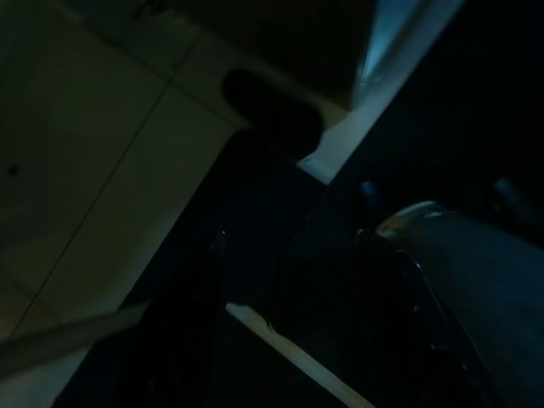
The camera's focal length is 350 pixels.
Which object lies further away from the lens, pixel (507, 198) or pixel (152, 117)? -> pixel (152, 117)
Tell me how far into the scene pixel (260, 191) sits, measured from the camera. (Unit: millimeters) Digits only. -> 611
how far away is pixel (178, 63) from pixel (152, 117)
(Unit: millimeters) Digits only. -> 112
